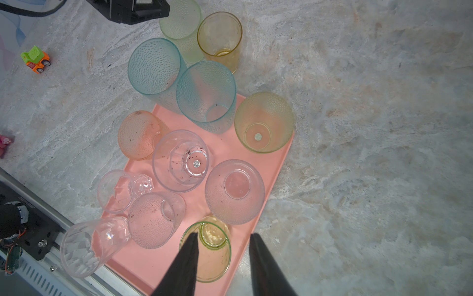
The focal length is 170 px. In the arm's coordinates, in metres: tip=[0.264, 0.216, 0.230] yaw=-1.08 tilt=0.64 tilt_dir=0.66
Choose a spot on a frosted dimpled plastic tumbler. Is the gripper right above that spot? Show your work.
Frosted dimpled plastic tumbler: at (156, 64)
Where the gripper would land: (234, 206)
Gap right in the image ≈ -0.104 m
Gap up in the image ≈ 0.179 m
Image right, in the arm's axes = (cos(yaw), sin(yaw)) = (cos(-1.08), sin(-1.08)) = (0.471, -0.882)
Image up, in the arm's axes = (-sin(yaw), cos(yaw)) = (0.882, 0.471)
Move = gap right × image right + gap up × image up = -0.104 × (0.471, -0.882) + 0.179 × (0.882, 0.471) = (0.109, 0.176) m
Target = tip + move = (0.264, 0.216) + (0.109, 0.176) = (0.373, 0.392) m
Length of the move = √(0.109² + 0.176²) = 0.207 m
Lined up (within 0.02 m)? 0.207 ≥ 0.02, so no
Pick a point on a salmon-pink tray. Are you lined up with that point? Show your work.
Salmon-pink tray: at (142, 265)
Where the gripper would land: (234, 206)
Gap right in the image ≈ -0.181 m
Gap up in the image ≈ -0.120 m
Image right, in the arm's axes = (cos(yaw), sin(yaw)) = (cos(-1.08), sin(-1.08)) = (0.471, -0.882)
Image up, in the arm's axes = (-sin(yaw), cos(yaw)) = (0.882, 0.471)
Move = gap right × image right + gap up × image up = -0.181 × (0.471, -0.882) + (-0.120) × (0.882, 0.471) = (-0.191, 0.103) m
Target = tip + move = (0.264, 0.216) + (-0.191, 0.103) = (0.073, 0.319) m
Length of the move = √((-0.191)² + 0.103²) = 0.217 m
Lined up (within 0.02 m)? 0.217 ≥ 0.02, so no
